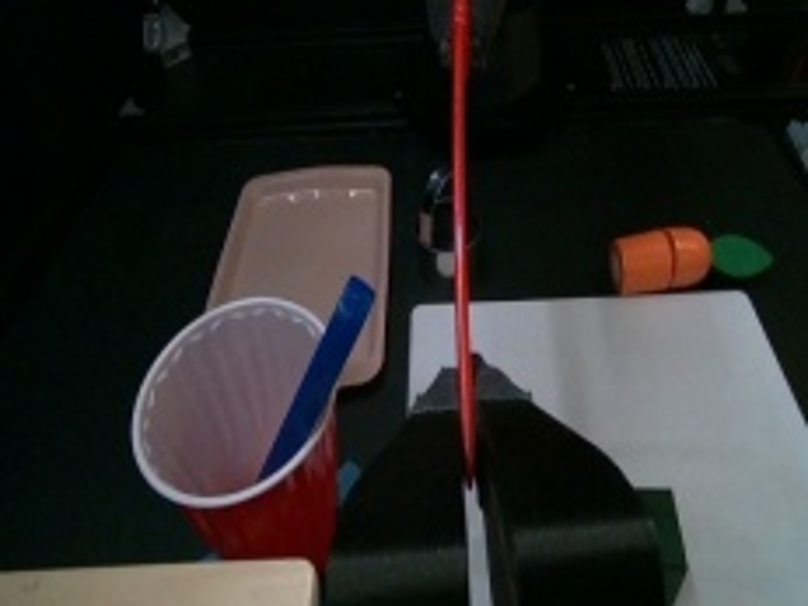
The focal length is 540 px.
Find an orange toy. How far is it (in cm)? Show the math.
Pixel: (659, 257)
Opposite edges: (614, 267), (711, 253)
Size in pixels = sqrt((711 - 614)**2 + (267 - 253)**2) = 98 px
True size ~ 7.2 cm
Distance = focal length * true size / size in pixels = 540 * 7.2 / 98 = 39.7 cm
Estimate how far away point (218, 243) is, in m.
0.46
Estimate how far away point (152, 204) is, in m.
0.50
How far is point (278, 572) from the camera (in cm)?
16.3
